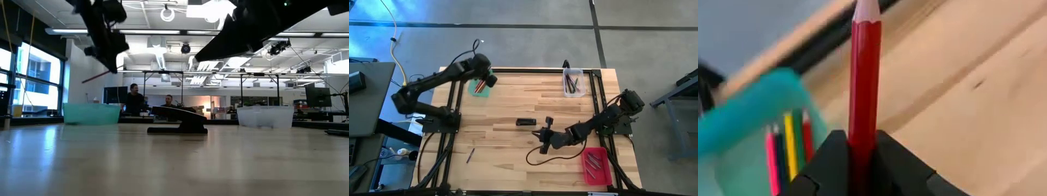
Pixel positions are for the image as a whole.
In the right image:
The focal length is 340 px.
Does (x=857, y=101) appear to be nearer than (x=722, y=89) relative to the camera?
Yes

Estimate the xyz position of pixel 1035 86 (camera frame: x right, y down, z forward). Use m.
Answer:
(0.136, -0.010, 0.301)

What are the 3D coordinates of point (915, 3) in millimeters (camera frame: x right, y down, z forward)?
(41, -92, 332)

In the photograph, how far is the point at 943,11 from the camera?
0.327m

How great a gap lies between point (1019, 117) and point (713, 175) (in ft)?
0.889

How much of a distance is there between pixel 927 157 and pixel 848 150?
8.34 inches

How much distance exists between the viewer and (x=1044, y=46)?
1.019 feet

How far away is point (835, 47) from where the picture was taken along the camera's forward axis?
32.4cm

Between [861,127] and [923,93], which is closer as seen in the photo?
[861,127]

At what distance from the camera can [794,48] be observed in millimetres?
317

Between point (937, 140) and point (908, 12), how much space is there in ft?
0.413

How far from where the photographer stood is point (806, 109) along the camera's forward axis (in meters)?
0.308

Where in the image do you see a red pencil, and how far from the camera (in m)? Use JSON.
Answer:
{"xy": [863, 56], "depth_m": 0.083}

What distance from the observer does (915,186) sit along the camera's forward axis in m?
0.071

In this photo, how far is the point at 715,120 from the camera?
263 mm

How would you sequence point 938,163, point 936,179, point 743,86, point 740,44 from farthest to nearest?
point 740,44, point 743,86, point 938,163, point 936,179

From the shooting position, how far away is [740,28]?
3.967 ft

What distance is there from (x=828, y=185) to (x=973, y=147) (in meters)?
0.241
